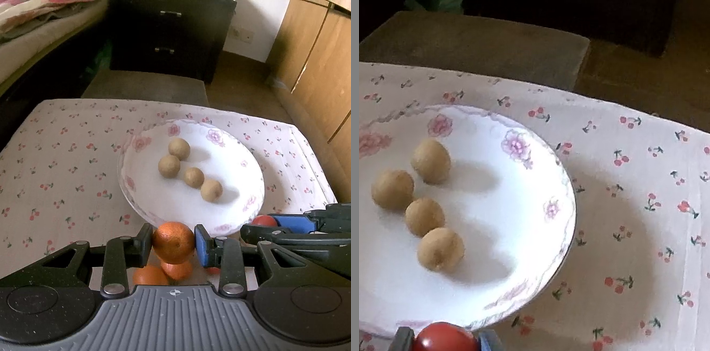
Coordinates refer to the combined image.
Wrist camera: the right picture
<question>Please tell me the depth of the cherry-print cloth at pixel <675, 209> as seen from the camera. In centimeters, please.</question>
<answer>28.1 centimeters</answer>
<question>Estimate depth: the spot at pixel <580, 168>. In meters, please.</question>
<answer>0.301 meters</answer>
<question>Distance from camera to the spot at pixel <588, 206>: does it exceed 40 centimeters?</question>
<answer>nope</answer>
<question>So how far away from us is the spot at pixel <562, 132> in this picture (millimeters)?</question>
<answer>326 millimeters</answer>
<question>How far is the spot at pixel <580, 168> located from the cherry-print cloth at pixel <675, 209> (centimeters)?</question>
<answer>8.0 centimeters</answer>
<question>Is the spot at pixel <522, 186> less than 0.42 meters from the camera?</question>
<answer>yep</answer>
